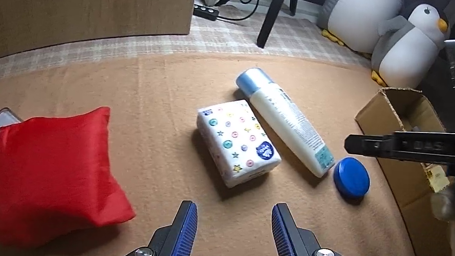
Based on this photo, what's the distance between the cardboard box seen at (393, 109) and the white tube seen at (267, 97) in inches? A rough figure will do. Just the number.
7
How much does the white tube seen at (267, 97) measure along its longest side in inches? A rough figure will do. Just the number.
6
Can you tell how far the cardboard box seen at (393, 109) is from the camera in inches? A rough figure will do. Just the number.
10
